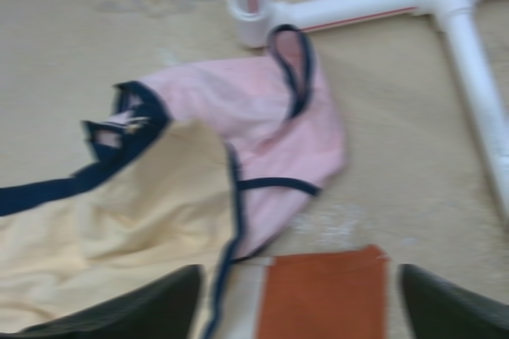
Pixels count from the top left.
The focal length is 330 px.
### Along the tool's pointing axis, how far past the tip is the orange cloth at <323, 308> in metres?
Roughly 0.045 m ahead of the tips.

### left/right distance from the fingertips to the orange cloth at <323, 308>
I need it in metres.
0.017 m right.

